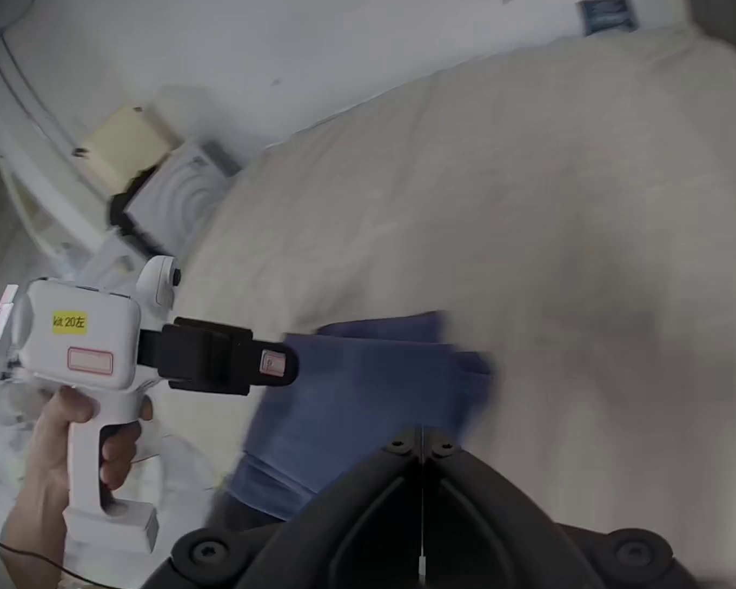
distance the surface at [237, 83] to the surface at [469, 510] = 166.4 cm.
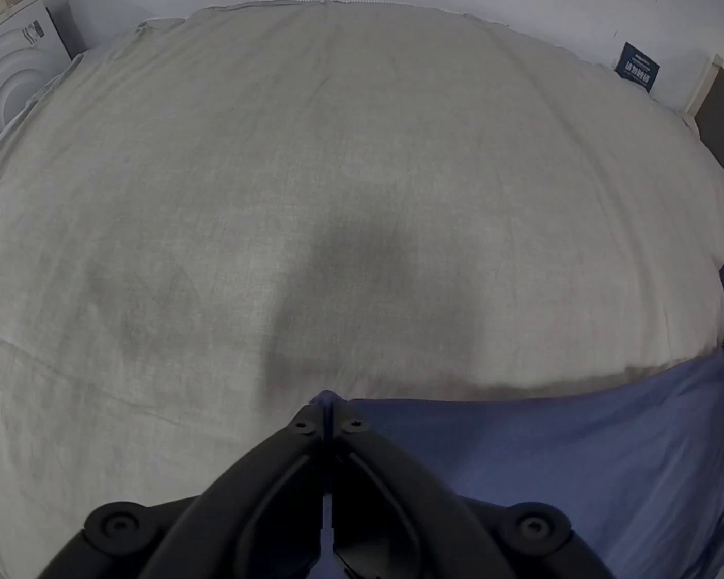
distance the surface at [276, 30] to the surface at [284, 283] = 43.7 cm.
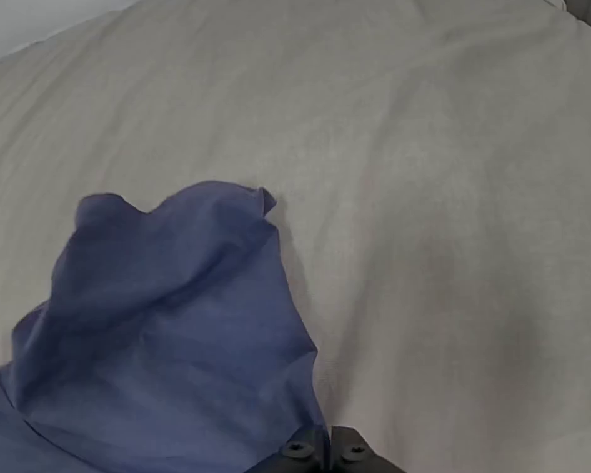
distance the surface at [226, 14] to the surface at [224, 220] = 41.1 cm.
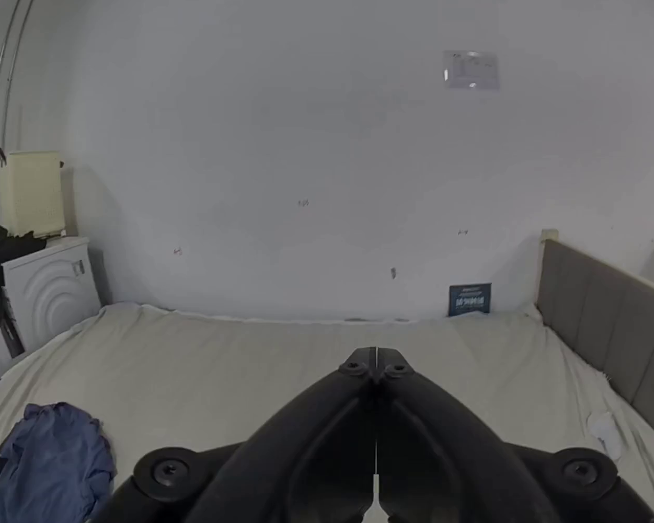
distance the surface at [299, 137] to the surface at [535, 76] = 98.4 cm.
